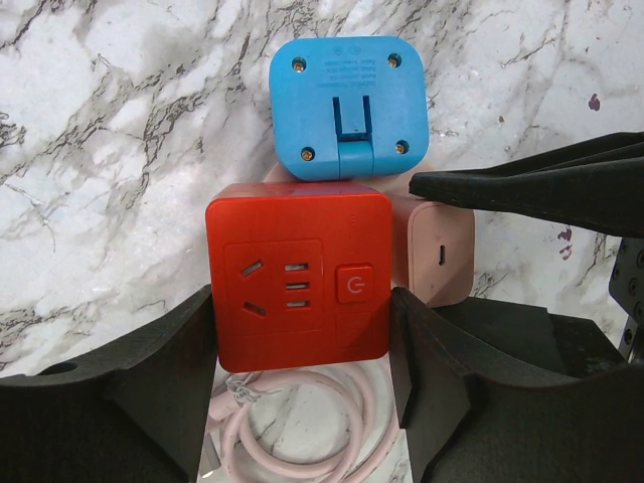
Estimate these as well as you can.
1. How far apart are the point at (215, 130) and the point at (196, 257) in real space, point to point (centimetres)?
6.6 centimetres
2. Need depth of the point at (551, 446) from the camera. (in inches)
2.0 inches
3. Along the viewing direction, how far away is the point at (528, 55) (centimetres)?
21.8 centimetres
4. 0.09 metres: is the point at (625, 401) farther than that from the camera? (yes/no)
no
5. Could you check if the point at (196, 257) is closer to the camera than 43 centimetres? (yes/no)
yes
